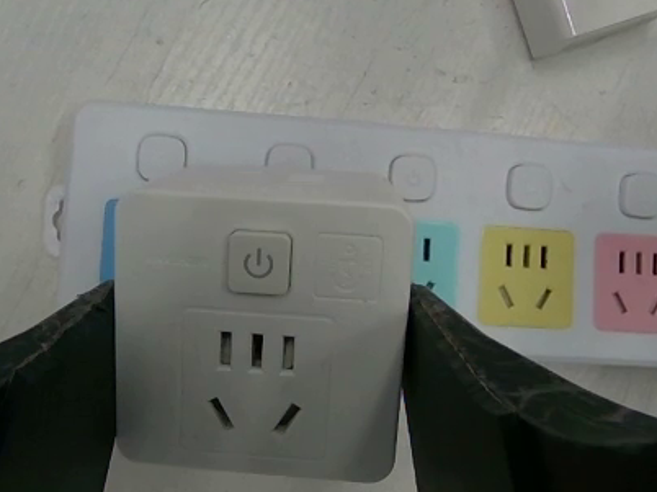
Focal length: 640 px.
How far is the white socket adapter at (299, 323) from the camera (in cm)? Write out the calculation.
Real size ≈ 5.7 cm
Opposite edges: (117, 313), (404, 330)
Size in the image = √((404 − 117)² + (330 − 313)²) = 288 px
Distance = focal length × real size / size in the image = 640 × 5.7 / 288 = 12.7 cm
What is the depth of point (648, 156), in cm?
22.8
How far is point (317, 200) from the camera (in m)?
0.124
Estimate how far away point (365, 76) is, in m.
0.249
